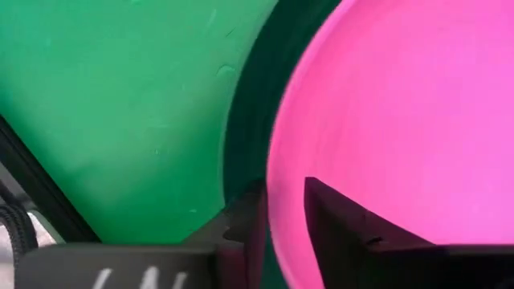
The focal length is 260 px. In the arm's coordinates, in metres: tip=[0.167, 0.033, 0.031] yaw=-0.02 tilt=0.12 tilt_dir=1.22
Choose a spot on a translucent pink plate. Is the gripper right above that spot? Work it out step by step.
Translucent pink plate: pixel (395, 120)
Where the gripper would land: (280, 182)
Offset right in the image ≈ 0.060 m
Offset up in the image ≈ 0.026 m
Image right, in the arm's axes = (cos(yaw), sin(yaw)) = (cos(-0.02), sin(-0.02)) = (1.000, -0.020)
Image up, in the arm's axes = (-sin(yaw), cos(yaw)) = (0.020, 1.000)
Move = offset right · image right + offset up · image up = 0.060 · (1.000, -0.020) + 0.026 · (0.020, 1.000) = (0.061, 0.025) m
Goal = tip + move = (0.167, 0.033) + (0.061, 0.025) = (0.228, 0.058) m
Distance to move = √(0.061² + 0.025²) = 0.066 m
Lined up (within 0.02 m)? 0.066 ≥ 0.02, so no
